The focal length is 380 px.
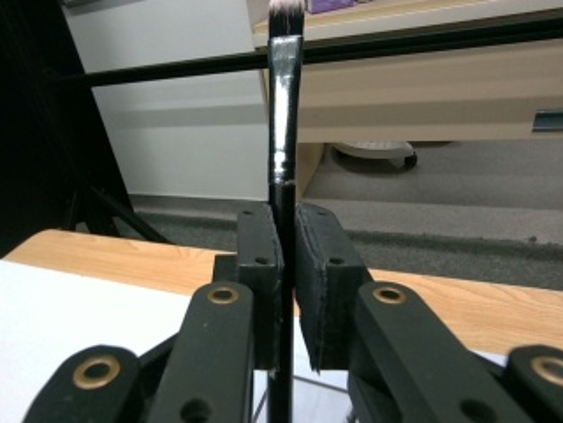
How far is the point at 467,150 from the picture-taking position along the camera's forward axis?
1896 millimetres

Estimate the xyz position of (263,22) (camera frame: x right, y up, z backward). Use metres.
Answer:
(-0.063, 0.621, -1.251)

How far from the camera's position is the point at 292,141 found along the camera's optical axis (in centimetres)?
9.2

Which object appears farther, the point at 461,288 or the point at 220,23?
the point at 220,23

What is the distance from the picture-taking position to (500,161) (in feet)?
5.81

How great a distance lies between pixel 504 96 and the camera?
3.782 feet

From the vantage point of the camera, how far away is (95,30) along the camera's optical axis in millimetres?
1344

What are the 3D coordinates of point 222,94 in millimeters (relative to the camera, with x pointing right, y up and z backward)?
(-219, 430, -1390)

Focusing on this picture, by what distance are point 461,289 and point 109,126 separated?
5.315ft

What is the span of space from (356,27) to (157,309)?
1.03 m

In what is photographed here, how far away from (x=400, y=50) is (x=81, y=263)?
76.9 centimetres

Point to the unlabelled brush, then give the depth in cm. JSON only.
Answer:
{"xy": [282, 133], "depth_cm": 9.1}

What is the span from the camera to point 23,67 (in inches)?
44.81

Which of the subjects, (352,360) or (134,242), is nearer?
(352,360)

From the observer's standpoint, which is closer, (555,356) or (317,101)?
(555,356)

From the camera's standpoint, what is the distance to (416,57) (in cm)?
115.9

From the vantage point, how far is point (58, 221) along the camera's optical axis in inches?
54.68

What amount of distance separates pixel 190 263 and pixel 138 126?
130.0 cm
